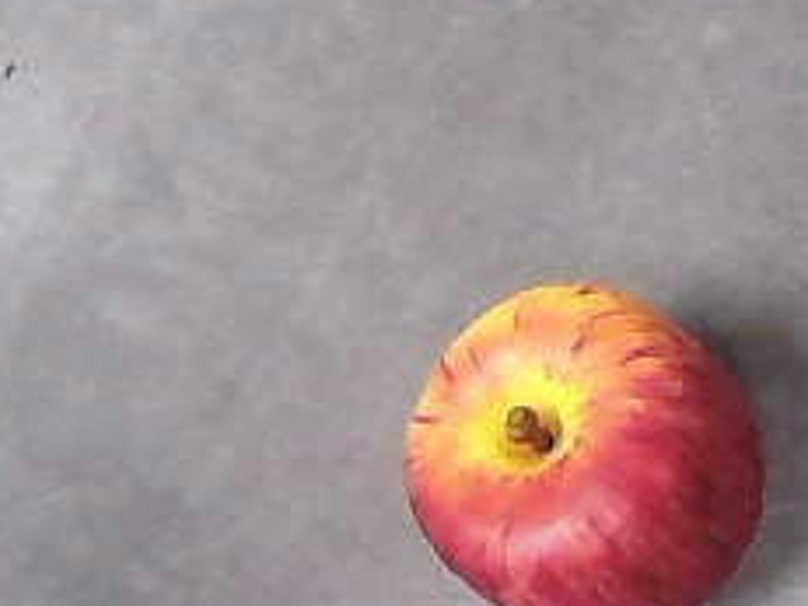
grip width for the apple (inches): 2.9
